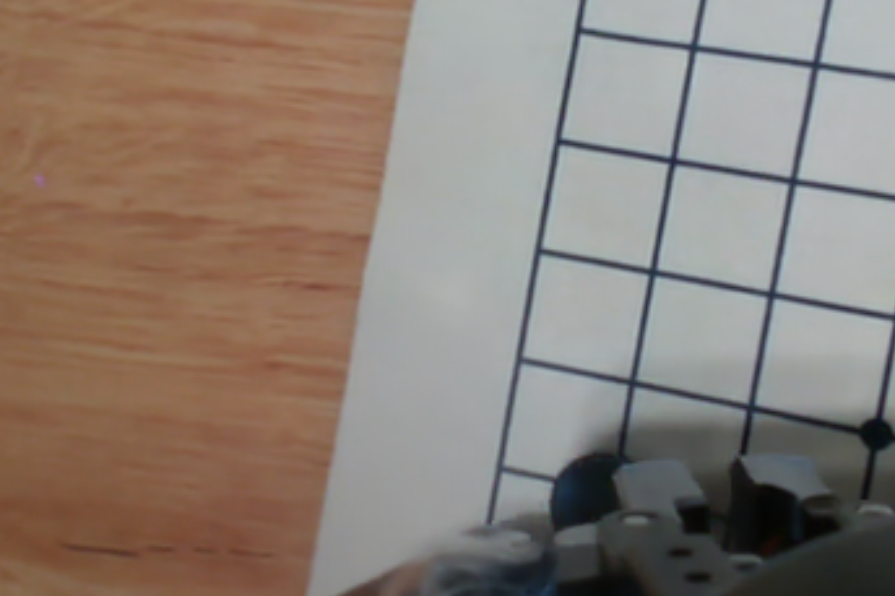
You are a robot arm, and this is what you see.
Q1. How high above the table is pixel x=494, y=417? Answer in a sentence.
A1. Measured up from the table, pixel x=494, y=417 is at 0.0cm.

